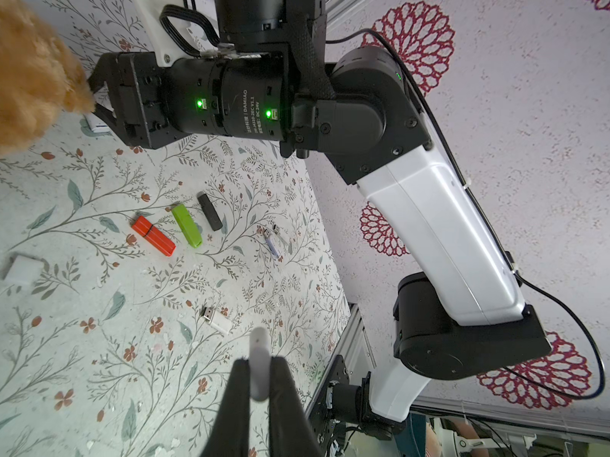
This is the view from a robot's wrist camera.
Q1. Is pixel [280, 25] more than 8 in from where the picture was taken?
A1. no

Q2. Measure the straight-line distance from pixel [377, 309] to pixel [280, 25]. Answer in inches. Just the number.
A2. 31.6

Q3. What's the distance to pixel [238, 426] from the camera position? Answer in inches. Just the number.
A3. 2.4

Q4. Estimate how far from the lens pixel [310, 309] is. Answer in inches. Just the number.
A4. 22.3

Q5. between pixel [74, 211] and pixel [199, 320] which is further from camera
A5. pixel [199, 320]

Q6. For this image, determine the depth of pixel [377, 309]. Answer in inches. Just the number.
A6. 32.9

Q7. Measure the straight-line distance from pixel [238, 426] to pixel [326, 286]. Answer in inches. Just the number.
A7. 24.3

Q8. How far is pixel [326, 286] from where the picture was taken? Answer in inches. Just the number.
A8. 26.3

